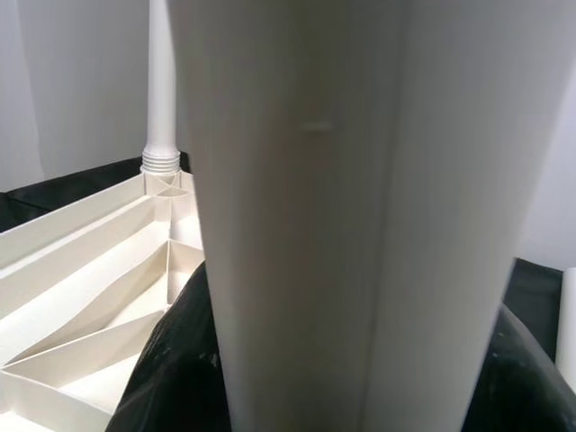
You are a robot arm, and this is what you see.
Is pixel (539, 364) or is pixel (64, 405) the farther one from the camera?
pixel (64, 405)
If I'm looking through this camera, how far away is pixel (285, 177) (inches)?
approx. 1.9 inches
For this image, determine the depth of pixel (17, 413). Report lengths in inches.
approx. 7.6 inches
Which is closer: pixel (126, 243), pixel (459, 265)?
pixel (459, 265)
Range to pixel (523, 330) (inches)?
approx. 2.6 inches
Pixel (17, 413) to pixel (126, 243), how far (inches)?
approx. 7.4 inches
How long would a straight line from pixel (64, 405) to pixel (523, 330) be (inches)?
approx. 8.8 inches
